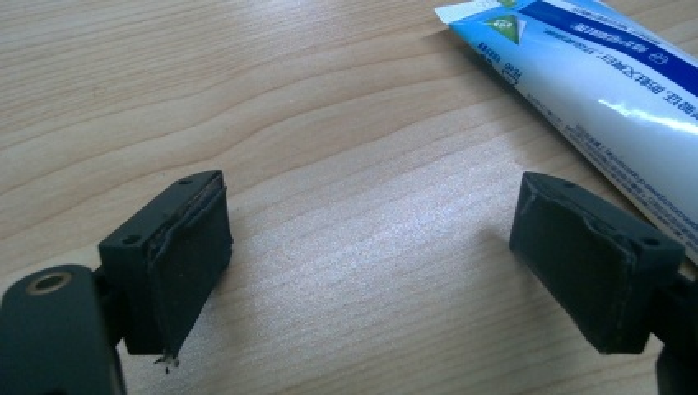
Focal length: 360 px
Which has the larger distance to the camera, the spot at [191, 111] or the spot at [232, 283]?
The spot at [191, 111]
Compare the depth of the spot at [418, 40] and the spot at [438, 267]; which is closer to the camera?
The spot at [438, 267]
Going by depth from the camera, is the spot at [609, 162] the nearer one relative to the spot at [104, 78]?
Yes
